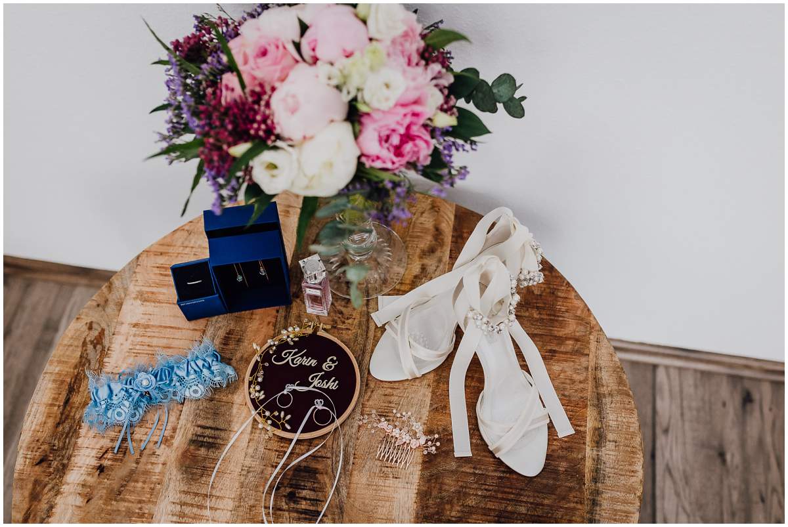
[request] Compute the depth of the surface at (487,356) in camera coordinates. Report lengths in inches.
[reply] 38.3 inches
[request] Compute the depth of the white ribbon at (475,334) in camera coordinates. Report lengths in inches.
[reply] 38.0 inches
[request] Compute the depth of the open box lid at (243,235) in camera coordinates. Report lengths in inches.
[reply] 37.2 inches
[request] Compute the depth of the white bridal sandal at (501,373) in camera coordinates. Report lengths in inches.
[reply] 38.3 inches
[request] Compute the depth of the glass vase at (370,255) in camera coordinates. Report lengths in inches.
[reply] 41.1 inches
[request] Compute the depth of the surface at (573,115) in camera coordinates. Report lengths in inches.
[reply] 38.7 inches
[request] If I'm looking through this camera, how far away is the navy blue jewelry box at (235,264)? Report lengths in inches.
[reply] 38.4 inches
